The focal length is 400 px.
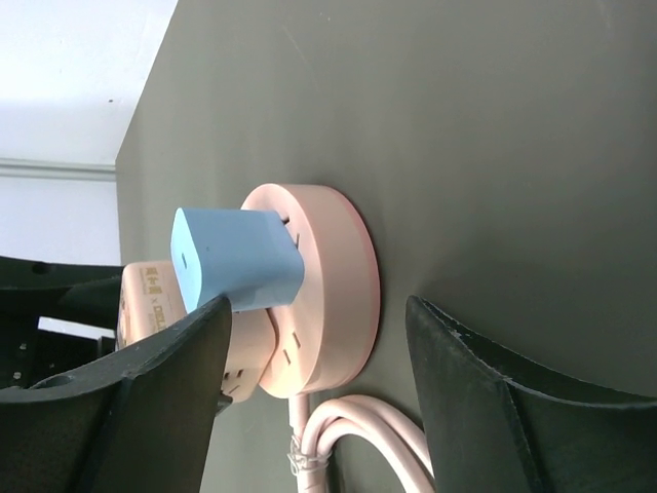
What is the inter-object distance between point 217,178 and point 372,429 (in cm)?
24.3

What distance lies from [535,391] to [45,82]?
0.68 metres

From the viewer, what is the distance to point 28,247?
80.9cm

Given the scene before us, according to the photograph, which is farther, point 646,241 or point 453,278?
point 453,278

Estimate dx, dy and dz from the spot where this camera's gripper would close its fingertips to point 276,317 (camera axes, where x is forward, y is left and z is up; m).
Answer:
(0.032, 0.020, -0.010)

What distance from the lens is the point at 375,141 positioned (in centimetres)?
17.1

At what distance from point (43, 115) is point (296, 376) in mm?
690

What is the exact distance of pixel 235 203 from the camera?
30.2 centimetres

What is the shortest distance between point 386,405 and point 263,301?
0.07m

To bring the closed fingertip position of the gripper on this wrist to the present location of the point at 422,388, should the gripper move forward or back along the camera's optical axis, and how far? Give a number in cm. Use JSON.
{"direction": "back", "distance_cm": 2.6}

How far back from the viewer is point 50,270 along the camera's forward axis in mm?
202

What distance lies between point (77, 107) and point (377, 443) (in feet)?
2.24

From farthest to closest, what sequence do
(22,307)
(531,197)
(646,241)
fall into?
(22,307), (531,197), (646,241)

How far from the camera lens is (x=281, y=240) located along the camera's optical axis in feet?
0.55

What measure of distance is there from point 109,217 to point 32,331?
78.2 centimetres

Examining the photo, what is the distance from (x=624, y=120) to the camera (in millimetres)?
96

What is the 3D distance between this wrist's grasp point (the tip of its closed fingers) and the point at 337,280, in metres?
0.01

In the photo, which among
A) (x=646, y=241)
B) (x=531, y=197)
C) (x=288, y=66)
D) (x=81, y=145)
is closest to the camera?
(x=646, y=241)

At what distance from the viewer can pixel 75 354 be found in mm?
225

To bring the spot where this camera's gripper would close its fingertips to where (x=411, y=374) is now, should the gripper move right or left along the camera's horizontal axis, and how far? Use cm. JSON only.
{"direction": "right", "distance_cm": 3.6}

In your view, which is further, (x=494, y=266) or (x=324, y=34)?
(x=324, y=34)

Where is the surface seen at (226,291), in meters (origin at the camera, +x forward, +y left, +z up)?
(0.148, 0.038, -0.015)

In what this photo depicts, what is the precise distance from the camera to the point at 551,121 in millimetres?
110

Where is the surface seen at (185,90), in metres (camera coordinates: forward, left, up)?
(0.404, 0.145, 0.161)

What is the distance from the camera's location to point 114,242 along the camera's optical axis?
89.5 centimetres

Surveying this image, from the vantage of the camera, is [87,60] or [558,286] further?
[87,60]

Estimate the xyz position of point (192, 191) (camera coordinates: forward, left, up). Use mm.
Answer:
(392, 133, 57)
